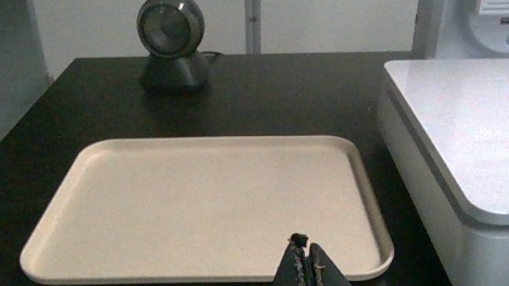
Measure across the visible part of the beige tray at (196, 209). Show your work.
True size ≈ 30.2 cm
Opposite edges: (46, 212), (377, 207)
Size in the image = √((377 - 46)² + (212 - 207)²) = 331 px
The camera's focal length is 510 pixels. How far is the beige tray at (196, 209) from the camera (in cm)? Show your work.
Depth = focal length × true size / size in the image = 510 × 30.2 / 331 = 46.5 cm
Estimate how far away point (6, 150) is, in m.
0.586
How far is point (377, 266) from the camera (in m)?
0.401
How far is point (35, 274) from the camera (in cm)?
39.5
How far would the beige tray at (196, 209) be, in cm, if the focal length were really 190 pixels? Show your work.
Depth = focal length × true size / size in the image = 190 × 30.2 / 331 = 17.3 cm
